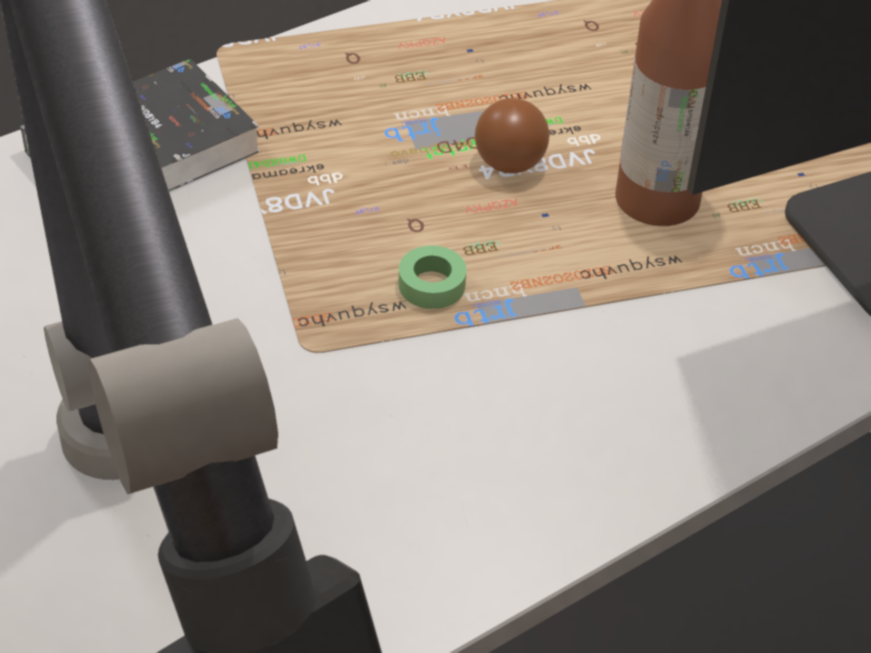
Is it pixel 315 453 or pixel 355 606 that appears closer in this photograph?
pixel 355 606

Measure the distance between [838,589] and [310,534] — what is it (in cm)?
98.6

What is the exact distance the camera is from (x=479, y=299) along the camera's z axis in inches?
54.49

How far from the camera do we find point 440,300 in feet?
4.491

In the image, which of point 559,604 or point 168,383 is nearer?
point 168,383

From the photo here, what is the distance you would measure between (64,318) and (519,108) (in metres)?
0.484

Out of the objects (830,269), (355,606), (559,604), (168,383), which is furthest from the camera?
(830,269)

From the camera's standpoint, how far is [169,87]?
1.517 m

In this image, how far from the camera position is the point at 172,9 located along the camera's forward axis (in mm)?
2766

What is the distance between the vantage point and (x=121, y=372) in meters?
0.733

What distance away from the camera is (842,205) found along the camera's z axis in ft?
4.805

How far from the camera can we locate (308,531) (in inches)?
47.87

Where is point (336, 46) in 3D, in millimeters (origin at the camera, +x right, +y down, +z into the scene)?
(-96, -272, 1617)

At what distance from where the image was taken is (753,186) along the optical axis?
1.494m

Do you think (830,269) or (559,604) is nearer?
(559,604)

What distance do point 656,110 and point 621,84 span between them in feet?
0.751

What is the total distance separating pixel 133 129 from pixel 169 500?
0.189 metres

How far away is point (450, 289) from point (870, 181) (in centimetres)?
40.8

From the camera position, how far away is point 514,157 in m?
1.455

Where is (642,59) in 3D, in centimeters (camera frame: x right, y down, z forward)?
(16.8, -21.7, 135.0)

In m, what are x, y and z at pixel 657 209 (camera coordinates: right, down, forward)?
(0.192, -0.101, 1.440)

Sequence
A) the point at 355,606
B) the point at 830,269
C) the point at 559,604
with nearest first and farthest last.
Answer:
the point at 355,606 → the point at 559,604 → the point at 830,269

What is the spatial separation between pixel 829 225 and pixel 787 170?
0.086 metres
